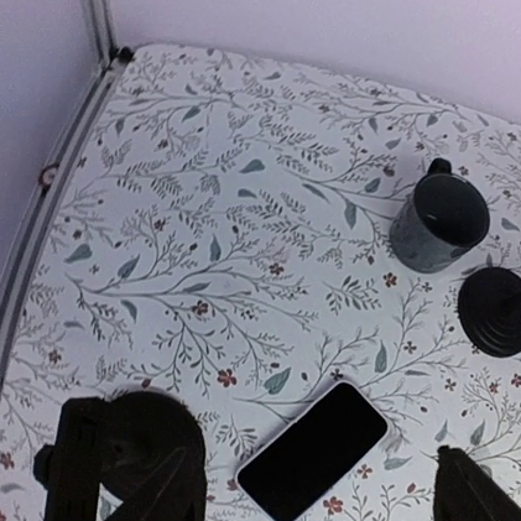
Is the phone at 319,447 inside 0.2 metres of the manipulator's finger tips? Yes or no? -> no
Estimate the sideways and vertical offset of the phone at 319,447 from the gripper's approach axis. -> 0.001 metres to the right and 0.235 metres down
